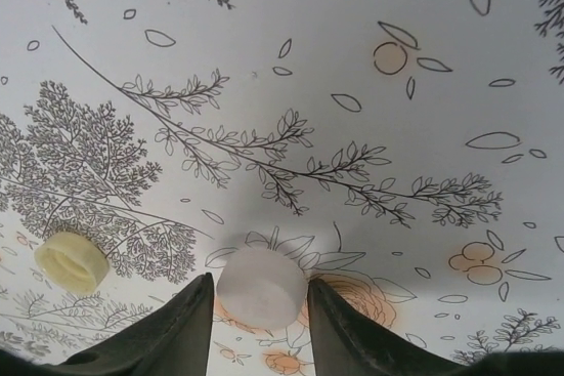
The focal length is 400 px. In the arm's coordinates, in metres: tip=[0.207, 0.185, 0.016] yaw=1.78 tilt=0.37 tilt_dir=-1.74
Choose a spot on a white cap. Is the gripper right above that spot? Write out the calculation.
White cap: pixel (261, 287)
Spot straight below the gripper: (260, 284)
Gap right in the picture ≈ 0.002 m
Gap up in the picture ≈ 0.007 m
Picture right, in the arm's axes = (cos(yaw), sin(yaw)) = (cos(1.78), sin(1.78)) = (-0.208, 0.978)
Picture up, in the arm's axes = (-sin(yaw), cos(yaw)) = (-0.978, -0.208)
Move = gap right · picture right + gap up · picture up = 0.002 · (-0.208, 0.978) + 0.007 · (-0.978, -0.208) = (-0.007, 0.000) m
Goal = tip + move = (0.207, 0.185) + (-0.007, 0.000) = (0.200, 0.185) m
Length of the move = √((-0.007)² + 0.000²) = 0.007 m
Lined up (within 0.02 m)? 0.007 < 0.02, so yes
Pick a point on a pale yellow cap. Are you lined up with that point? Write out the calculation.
Pale yellow cap: pixel (71, 261)
Spot straight below the gripper: (260, 284)
Gap right in the picture ≈ -0.095 m
Gap up in the picture ≈ -0.023 m (as if seen from straight overhead; perspective puts the point's pixel above the landing spot)
Picture right, in the arm's axes = (cos(yaw), sin(yaw)) = (cos(1.78), sin(1.78)) = (-0.208, 0.978)
Picture up, in the arm's axes = (-sin(yaw), cos(yaw)) = (-0.978, -0.208)
Move = gap right · picture right + gap up · picture up = -0.095 · (-0.208, 0.978) + (-0.023) · (-0.978, -0.208) = (0.042, -0.088) m
Goal = tip + move = (0.207, 0.185) + (0.042, -0.088) = (0.249, 0.097) m
Length of the move = √(0.042² + (-0.088)²) = 0.098 m
Lined up (within 0.02 m)? 0.098 ≥ 0.02, so no
